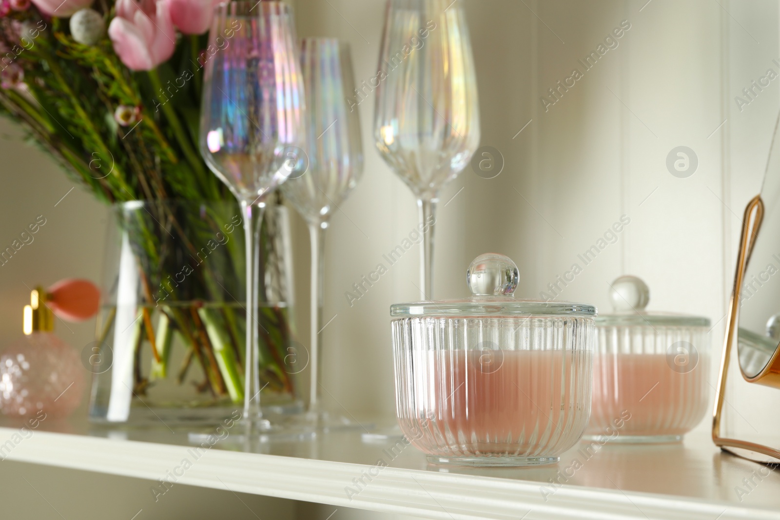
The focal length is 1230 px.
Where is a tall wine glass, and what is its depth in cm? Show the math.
Position in the image: (325, 166)
Edge pixels: (313, 413), (331, 41)
Apparent span = √((331 − 313)² + (413 − 41)²) = 372 px
Real span ≈ 24.5 cm
Distance = focal length × real span / apparent span = 1230 × 24.5 / 372 = 81.0 cm
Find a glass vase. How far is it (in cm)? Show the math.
Position in the image: (189, 314)
Edge pixels: (162, 420), (218, 202)
Apparent span = √((218 − 162)² + (420 − 202)²) = 225 px
Real span ≈ 14.7 cm
Distance = focal length × real span / apparent span = 1230 × 14.7 / 225 = 80.4 cm
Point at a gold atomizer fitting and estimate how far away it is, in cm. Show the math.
Position in the image: (37, 313)
Edge pixels: (37, 331), (39, 285)
Apparent span = √((39 − 37)² + (331 − 285)²) = 46 px
Real span ≈ 3.2 cm
Distance = focal length × real span / apparent span = 1230 × 3.2 / 46 = 85.6 cm
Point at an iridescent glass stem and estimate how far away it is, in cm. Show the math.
Position in the image: (251, 309)
Edge pixels: (251, 201), (253, 422)
Apparent span = √((253 − 251)² + (422 − 201)²) = 221 px
Real span ≈ 13.4 cm
Distance = focal length × real span / apparent span = 1230 × 13.4 / 221 = 74.6 cm
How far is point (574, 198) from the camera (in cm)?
74.6
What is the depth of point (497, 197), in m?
0.789
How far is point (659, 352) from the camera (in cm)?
64.9
